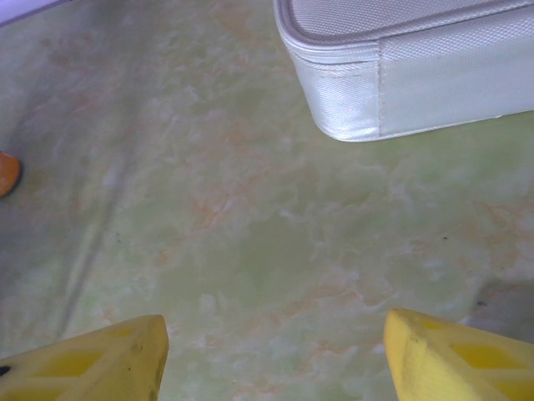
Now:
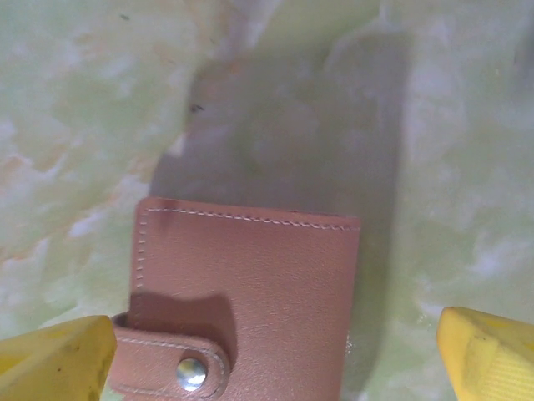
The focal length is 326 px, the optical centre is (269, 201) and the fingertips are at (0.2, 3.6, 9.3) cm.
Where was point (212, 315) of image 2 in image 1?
out of view
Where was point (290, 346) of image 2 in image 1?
out of view
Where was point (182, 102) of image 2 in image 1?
[472, 296]
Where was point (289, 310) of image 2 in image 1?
out of view
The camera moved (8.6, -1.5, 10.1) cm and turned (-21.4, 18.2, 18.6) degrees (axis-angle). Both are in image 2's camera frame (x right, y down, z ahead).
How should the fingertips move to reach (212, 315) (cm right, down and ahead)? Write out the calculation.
Match in image 1: out of view, so can't triangulate
Depth: about 10.2 cm
Right of the camera = (x - centre x) * depth / focal length = (212 - 269) * 10.2 / 326 = -1.8 cm
Down from the camera = (y - centre y) * depth / focal length = (315 - 201) * 10.2 / 326 = 3.6 cm
Offset = (right, down, depth) - fingertips = (-1.8, 3.6, 10.2) - (0.2, 3.6, 9.3) = (-2.0, 0.0, 0.9) cm
Would closing now pinch that exact spot? maybe
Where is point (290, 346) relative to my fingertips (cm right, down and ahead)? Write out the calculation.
Match in image 1: out of view, so can't triangulate
Depth: about 10.3 cm
Right of the camera = (x - centre x) * depth / focal length = (290 - 269) * 10.3 / 326 = 0.7 cm
Down from the camera = (y - centre y) * depth / focal length = (346 - 201) * 10.3 / 326 = 4.6 cm
Offset = (right, down, depth) - fingertips = (0.7, 4.6, 10.3) - (0.2, 3.6, 9.3) = (0.5, 1.0, 1.0) cm
Would closing now pinch that exact spot? maybe
